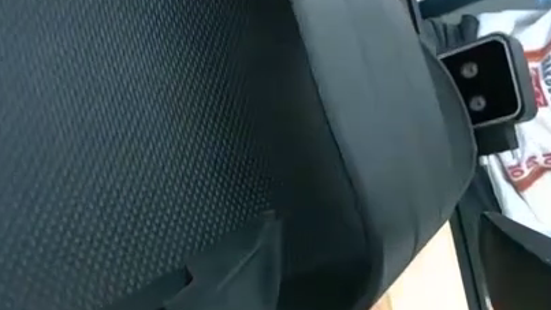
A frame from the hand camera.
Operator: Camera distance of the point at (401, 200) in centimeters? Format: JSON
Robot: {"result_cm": 11.2}
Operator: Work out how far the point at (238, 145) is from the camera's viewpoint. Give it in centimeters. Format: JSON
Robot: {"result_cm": 12.6}
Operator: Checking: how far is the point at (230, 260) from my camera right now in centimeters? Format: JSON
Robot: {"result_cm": 7.9}
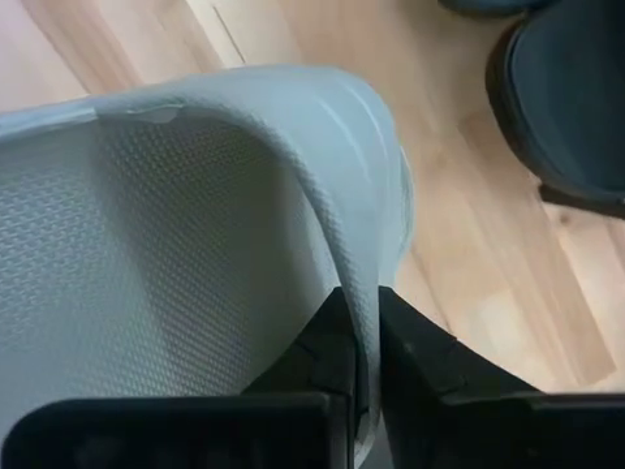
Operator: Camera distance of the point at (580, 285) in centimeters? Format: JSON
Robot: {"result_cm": 28.7}
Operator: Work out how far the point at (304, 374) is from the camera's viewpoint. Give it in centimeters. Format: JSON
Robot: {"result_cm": 6.3}
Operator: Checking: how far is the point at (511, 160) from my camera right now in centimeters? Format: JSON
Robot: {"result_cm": 26.7}
